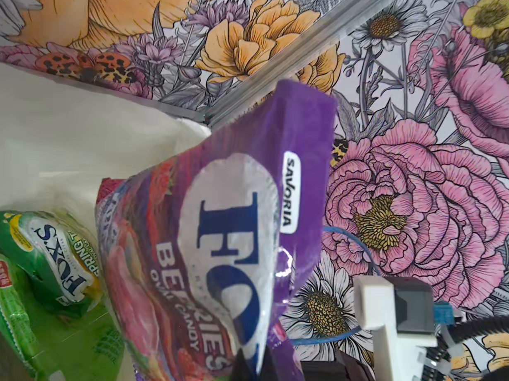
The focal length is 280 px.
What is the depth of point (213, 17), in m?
0.46
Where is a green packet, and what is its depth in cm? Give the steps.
Pixel: (42, 240)
Endpoints: (15, 210), (96, 304)
Span in pixels = sqrt((96 - 15)^2 + (304 - 210)^2) = 124 px
Real span ≈ 11.9 cm
Depth = focal length * real span / span in pixels = 280 * 11.9 / 124 = 26.9 cm
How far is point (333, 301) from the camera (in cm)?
60.4
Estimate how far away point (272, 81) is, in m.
0.64
